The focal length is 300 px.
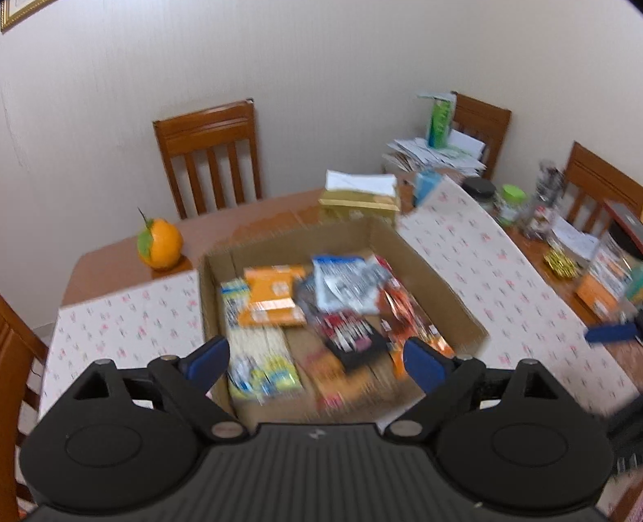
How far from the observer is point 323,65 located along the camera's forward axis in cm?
107.1

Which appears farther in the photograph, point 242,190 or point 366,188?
point 242,190

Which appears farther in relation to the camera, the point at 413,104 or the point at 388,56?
the point at 413,104

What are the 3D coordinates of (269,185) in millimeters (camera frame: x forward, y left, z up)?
(1305, 228, 335)

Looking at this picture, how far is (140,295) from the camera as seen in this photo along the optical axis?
1.343 feet

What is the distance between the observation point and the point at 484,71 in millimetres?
1063

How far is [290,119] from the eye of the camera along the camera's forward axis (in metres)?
1.16

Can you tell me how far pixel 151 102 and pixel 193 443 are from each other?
3.989 ft

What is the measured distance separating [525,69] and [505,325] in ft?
3.89

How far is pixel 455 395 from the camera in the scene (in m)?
0.07

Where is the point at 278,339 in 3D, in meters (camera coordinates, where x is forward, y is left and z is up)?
(0.313, 0.045, -0.083)

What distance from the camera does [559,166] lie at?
889 millimetres

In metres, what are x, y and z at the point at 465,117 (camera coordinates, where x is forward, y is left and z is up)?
(1.262, -0.711, 0.713)

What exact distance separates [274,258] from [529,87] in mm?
1262

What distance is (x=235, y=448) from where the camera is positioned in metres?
0.05

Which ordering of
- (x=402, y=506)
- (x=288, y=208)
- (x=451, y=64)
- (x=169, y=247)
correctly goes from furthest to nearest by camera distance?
(x=451, y=64) → (x=288, y=208) → (x=169, y=247) → (x=402, y=506)

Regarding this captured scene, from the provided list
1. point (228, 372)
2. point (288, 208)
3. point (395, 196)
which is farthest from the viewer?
point (288, 208)

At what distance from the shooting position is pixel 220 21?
81.4 centimetres

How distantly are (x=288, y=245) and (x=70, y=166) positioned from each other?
3.672ft

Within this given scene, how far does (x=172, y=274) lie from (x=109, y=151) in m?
0.88

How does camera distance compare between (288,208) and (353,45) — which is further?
(353,45)

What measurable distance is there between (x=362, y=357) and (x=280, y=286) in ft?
0.40

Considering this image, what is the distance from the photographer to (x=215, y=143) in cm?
102.7
